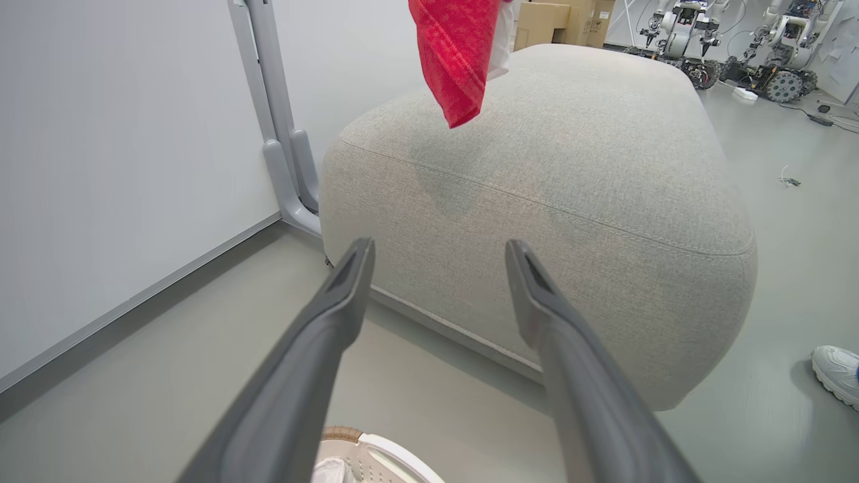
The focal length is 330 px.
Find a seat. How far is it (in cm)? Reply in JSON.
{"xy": [570, 168], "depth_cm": 36.1}
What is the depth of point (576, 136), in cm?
40.6
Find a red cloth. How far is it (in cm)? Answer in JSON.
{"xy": [457, 60], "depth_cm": 26.7}
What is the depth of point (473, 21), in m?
0.26
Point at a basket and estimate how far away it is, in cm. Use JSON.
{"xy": [376, 455], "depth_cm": 31.2}
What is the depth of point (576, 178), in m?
0.35
